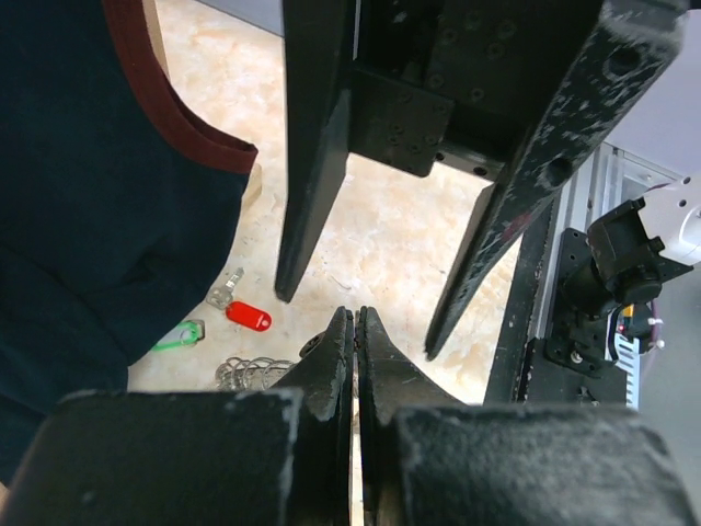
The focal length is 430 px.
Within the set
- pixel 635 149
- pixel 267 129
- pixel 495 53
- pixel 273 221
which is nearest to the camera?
pixel 495 53

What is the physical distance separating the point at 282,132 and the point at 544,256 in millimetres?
392

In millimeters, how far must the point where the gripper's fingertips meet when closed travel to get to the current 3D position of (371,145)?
80

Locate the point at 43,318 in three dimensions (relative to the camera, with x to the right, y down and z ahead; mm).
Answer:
(-233, 41, 315)

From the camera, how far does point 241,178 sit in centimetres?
32.1

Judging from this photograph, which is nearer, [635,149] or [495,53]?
[495,53]

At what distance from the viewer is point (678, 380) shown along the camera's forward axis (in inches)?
19.78

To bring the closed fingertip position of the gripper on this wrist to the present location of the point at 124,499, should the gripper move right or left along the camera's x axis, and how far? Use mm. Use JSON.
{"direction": "left", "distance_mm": 17}

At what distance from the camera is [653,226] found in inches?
15.46

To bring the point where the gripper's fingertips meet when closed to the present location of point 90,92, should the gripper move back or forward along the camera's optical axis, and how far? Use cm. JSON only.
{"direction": "forward", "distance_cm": 5.5}

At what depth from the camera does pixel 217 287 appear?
17.89 inches

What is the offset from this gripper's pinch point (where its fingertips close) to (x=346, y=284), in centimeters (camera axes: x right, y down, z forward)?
(-1.2, 0.4, 33.7)

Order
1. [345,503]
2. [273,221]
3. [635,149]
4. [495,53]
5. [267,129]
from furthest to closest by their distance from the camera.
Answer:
[635,149], [267,129], [273,221], [495,53], [345,503]

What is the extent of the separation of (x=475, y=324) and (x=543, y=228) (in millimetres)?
208

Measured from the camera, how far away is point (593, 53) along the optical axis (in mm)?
105

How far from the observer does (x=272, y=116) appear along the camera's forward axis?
589mm

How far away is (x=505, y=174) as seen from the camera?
136 mm

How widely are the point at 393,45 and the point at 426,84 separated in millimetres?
19

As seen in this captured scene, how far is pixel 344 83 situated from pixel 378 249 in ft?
1.253

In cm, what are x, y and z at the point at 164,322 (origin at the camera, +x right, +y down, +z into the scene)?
(-16.6, 5.1, 36.9)

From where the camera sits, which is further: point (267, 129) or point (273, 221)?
point (267, 129)

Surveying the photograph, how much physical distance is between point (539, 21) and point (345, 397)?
0.368 feet

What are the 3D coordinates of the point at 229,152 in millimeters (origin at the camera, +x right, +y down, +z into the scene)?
(-88, -77, 296)

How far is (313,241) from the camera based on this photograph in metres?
0.171

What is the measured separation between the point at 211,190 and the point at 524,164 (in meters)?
0.233

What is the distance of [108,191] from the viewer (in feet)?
0.854

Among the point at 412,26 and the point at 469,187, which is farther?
the point at 469,187
